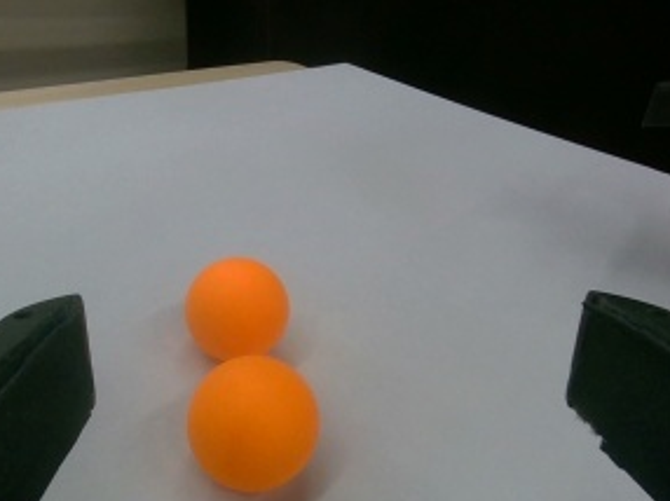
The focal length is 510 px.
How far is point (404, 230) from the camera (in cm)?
30.8
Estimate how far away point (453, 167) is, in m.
0.400
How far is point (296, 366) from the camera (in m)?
0.207
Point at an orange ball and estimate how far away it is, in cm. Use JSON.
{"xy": [251, 408], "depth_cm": 14.1}
